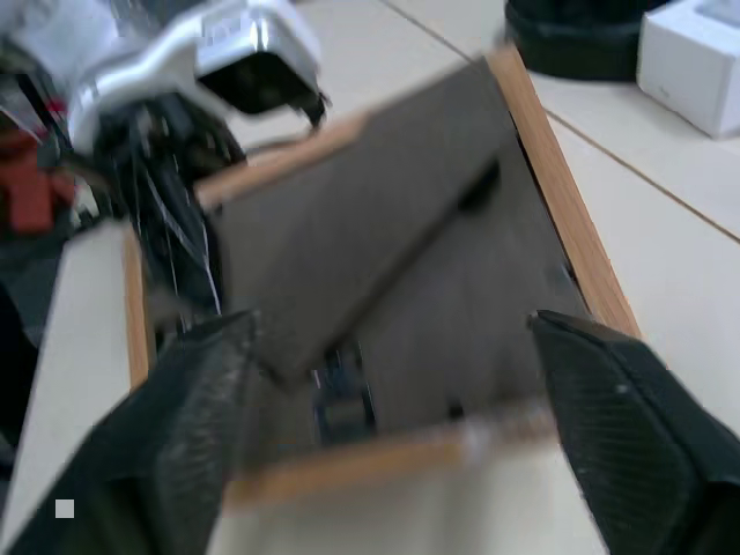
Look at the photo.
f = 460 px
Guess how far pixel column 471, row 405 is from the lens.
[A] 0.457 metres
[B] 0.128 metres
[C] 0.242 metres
B
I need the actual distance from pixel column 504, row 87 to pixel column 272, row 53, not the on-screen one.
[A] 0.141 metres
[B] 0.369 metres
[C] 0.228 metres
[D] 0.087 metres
D
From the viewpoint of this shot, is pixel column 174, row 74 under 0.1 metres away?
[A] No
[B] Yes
A
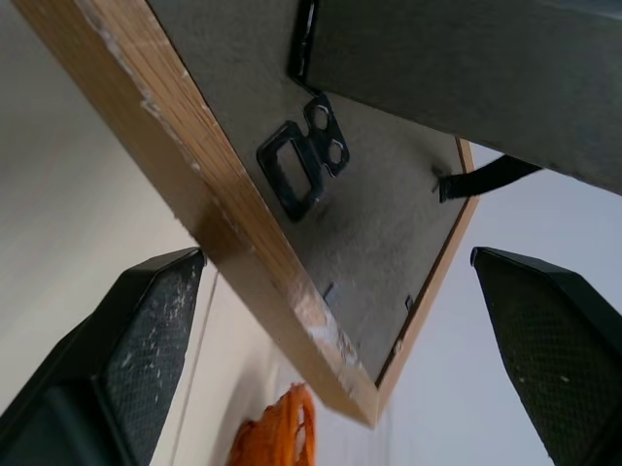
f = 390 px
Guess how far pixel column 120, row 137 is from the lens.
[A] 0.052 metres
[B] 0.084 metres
B
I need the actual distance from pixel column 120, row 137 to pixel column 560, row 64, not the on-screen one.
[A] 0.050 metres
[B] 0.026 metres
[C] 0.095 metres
C
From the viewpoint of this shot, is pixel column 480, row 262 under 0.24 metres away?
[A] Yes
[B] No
A
